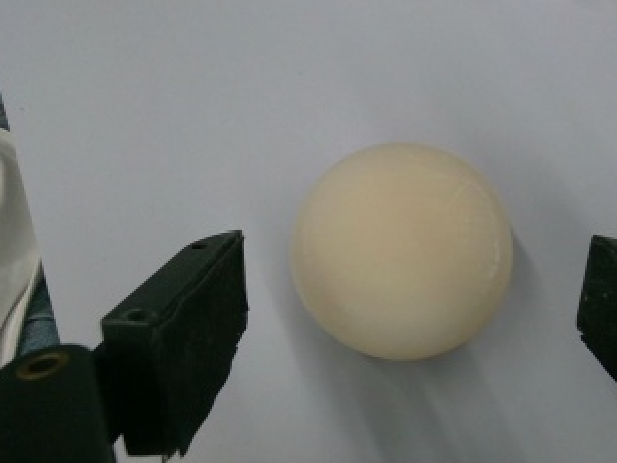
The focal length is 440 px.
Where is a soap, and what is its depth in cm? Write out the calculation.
Position in the image: (401, 247)
Opposite edges: (293, 238), (512, 265)
Apparent span = sqrt((512 - 293)^2 + (265 - 238)^2) = 221 px
Actual span: about 6.5 cm
Depth = focal length * actual span / apparent span = 440 * 6.5 / 221 = 12.9 cm
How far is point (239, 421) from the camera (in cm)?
14.2
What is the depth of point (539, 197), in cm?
16.1
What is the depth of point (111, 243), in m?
0.164
